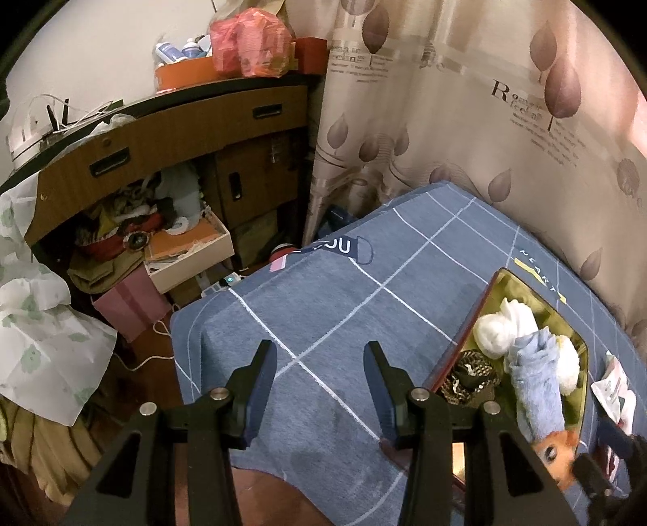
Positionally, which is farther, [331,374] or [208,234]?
[208,234]

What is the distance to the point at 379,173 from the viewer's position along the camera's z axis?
0.659 m

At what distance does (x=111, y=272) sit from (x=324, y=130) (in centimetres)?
73.6

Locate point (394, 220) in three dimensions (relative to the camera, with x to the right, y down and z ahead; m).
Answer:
(0.106, -0.083, 0.335)

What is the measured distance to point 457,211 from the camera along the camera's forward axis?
1.315ft

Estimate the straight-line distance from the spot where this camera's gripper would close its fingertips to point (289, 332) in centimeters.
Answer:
8.4

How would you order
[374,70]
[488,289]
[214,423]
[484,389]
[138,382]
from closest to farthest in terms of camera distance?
[214,423], [484,389], [488,289], [374,70], [138,382]

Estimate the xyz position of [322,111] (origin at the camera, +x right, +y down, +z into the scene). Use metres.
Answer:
(0.008, -0.391, 0.487)

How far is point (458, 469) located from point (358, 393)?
111mm

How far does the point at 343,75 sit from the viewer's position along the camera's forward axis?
0.398m

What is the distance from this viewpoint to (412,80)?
38.2 centimetres

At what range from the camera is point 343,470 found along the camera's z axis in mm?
135

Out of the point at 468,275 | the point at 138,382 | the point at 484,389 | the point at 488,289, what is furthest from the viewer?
the point at 138,382

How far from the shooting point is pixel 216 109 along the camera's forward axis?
438 mm

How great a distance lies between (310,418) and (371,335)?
93 millimetres

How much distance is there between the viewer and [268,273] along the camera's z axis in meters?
0.253

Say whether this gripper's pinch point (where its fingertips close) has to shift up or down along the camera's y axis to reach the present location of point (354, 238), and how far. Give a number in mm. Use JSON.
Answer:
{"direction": "up", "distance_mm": 83}

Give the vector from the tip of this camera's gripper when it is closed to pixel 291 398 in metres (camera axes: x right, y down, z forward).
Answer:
(-0.020, 0.055, 0.040)

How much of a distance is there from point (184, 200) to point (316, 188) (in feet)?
1.513

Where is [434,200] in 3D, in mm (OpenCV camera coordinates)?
(212, -144, 406)

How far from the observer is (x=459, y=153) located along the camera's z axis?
447 mm

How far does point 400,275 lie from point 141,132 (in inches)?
21.52

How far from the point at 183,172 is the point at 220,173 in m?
0.198

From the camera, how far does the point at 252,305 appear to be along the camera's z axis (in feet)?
0.733

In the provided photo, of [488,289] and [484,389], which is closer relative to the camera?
[484,389]

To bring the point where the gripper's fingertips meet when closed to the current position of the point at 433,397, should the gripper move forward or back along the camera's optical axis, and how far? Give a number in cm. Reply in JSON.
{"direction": "back", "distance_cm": 5.8}
